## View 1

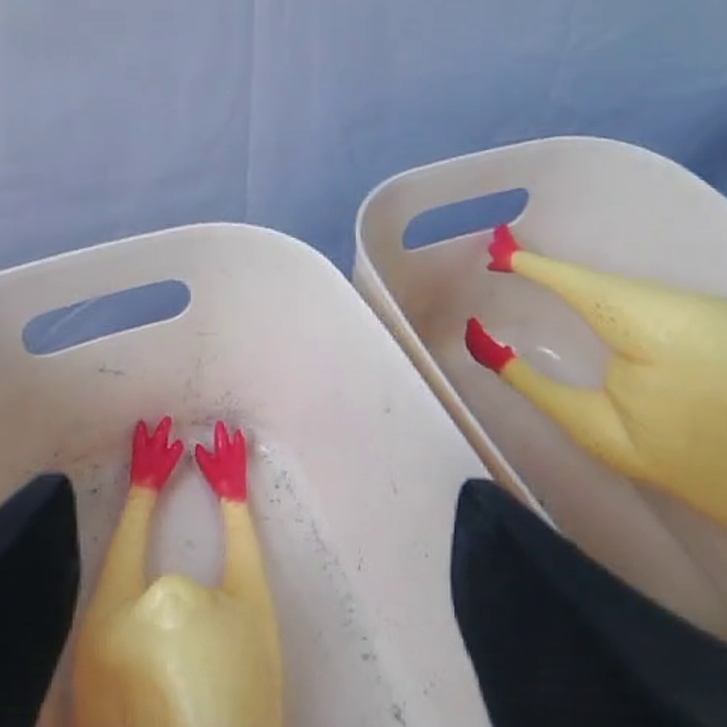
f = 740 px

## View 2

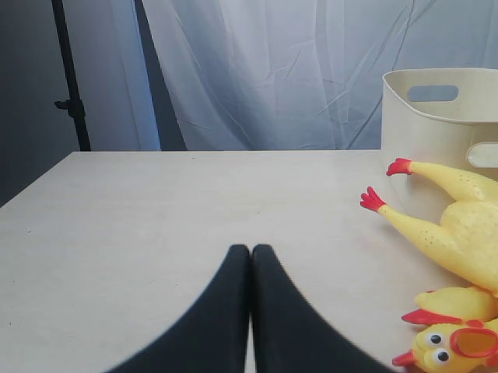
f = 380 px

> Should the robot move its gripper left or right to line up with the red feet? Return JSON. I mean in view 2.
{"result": "right"}
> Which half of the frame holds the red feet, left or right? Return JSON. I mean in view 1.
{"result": "left"}
